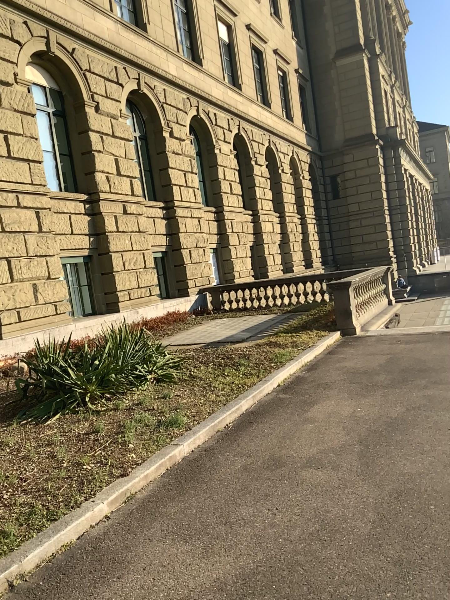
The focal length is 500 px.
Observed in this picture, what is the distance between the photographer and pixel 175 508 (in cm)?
332

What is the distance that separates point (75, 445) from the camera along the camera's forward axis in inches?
173

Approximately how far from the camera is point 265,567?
2557 millimetres

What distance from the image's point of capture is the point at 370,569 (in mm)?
2453

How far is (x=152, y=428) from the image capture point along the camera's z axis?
471cm

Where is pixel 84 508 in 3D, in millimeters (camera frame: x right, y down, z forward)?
(-946, 1458, 3369)

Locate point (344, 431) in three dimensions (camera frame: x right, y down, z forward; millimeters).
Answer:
(1062, 1214, 4379)

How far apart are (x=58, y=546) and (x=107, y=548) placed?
1.02 ft

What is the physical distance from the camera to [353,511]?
301cm

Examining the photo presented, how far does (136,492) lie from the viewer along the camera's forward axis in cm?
361

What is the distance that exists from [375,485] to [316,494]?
399 millimetres

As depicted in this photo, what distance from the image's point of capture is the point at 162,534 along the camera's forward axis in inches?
118

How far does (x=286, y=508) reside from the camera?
10.3 ft

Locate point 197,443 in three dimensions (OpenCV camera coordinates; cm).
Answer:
(-24, 135, 447)
